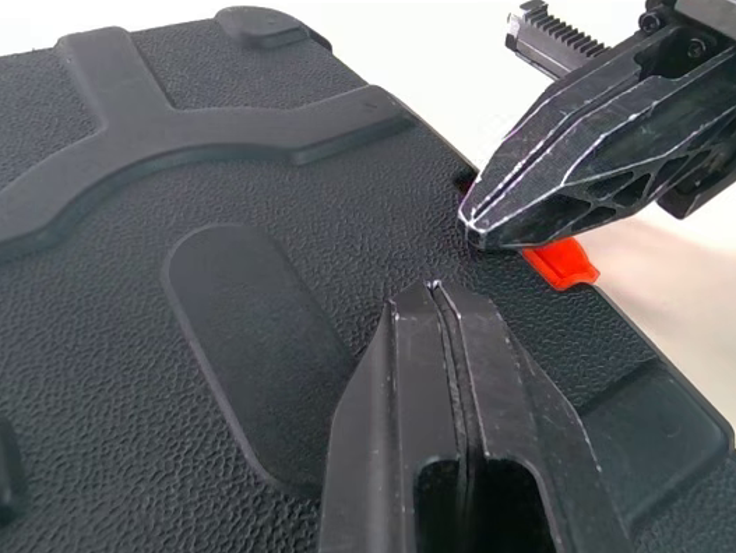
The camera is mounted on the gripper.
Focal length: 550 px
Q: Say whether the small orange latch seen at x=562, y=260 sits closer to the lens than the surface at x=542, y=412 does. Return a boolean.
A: false
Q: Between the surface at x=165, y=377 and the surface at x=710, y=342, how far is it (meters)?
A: 0.165 meters
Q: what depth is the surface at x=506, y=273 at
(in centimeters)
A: 11.8 centimeters
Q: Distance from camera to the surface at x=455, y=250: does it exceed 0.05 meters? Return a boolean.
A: true
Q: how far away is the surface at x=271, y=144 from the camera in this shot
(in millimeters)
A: 129 millimeters
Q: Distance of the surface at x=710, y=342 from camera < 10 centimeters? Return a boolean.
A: false
